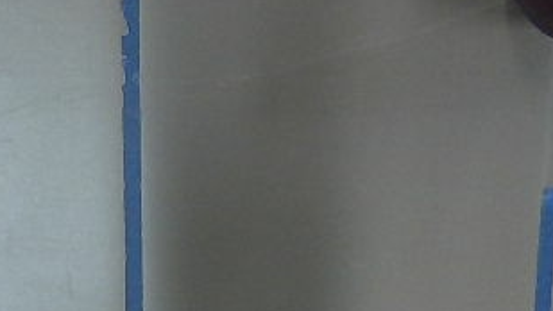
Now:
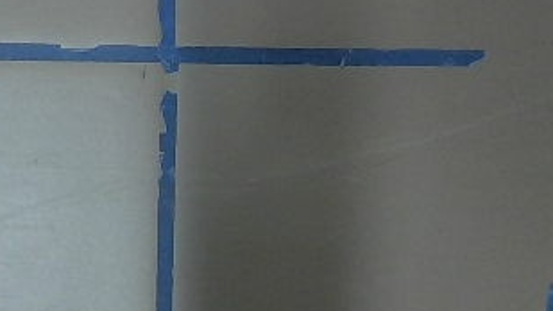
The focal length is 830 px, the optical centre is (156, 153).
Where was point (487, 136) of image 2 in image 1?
[475, 30]
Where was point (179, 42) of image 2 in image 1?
out of view
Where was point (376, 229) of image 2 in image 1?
[357, 134]
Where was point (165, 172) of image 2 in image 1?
[129, 78]
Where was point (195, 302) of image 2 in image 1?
[166, 218]
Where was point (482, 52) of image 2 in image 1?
out of view
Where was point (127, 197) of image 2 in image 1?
[90, 106]
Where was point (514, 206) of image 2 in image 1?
[505, 105]
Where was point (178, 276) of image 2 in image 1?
[146, 190]
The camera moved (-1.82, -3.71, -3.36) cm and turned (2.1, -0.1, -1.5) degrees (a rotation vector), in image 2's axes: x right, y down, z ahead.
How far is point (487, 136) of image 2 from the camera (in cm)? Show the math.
In image 1: (475, 30)
Lens distortion: small
With the camera's turn undone = (475, 30) rotated by (-2.1, 0.1, 1.5) degrees = (478, 69)
Disparity in y = 69 - 136 = -67 px
Pixels from centre = 69 - 153 = -84 px
Depth = (focal length · move down - pixels from centre · move ahead) / disparity = (830 · (-3.71) - (-84) · (-3.36)) / (-67) = (-3079.3 - 282.24) / (-67) = -3361.54 / (-67) = 50.2 cm
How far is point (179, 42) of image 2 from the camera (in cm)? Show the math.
In image 1: out of view, so can't triangulate
Estimated depth ≈ 48.4 cm
